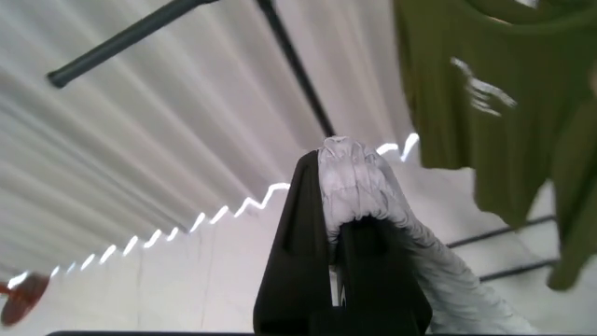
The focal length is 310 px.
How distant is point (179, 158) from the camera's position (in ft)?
4.73

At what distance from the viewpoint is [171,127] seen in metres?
1.31

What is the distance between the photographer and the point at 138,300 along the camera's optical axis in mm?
1655

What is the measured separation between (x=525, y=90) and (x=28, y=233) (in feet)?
7.93

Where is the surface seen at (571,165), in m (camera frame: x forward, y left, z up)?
(0.444, -0.411, 0.006)

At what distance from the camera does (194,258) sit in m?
1.66

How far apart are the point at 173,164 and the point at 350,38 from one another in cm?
98.6

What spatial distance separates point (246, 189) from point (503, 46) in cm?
137.2

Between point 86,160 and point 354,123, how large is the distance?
1.25 metres

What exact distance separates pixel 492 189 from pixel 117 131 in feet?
4.49

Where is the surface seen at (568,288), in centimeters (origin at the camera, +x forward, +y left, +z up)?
(66.3, -60.5, -26.4)

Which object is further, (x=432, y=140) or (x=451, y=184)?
(x=451, y=184)

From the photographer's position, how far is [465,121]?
0.65m

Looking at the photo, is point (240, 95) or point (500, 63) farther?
point (240, 95)

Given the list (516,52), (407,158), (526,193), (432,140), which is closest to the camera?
(516,52)

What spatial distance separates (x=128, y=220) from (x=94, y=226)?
22.8cm

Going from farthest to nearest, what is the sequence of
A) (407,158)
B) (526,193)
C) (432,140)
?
(407,158) → (432,140) → (526,193)

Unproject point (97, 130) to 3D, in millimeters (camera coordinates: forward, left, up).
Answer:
(1271, 836, 166)

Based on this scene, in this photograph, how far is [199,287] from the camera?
1.53 m

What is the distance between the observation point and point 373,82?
123.1 cm

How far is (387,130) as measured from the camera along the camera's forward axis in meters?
1.42

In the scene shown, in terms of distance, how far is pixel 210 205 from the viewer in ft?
5.65

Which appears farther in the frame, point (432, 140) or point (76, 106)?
point (76, 106)
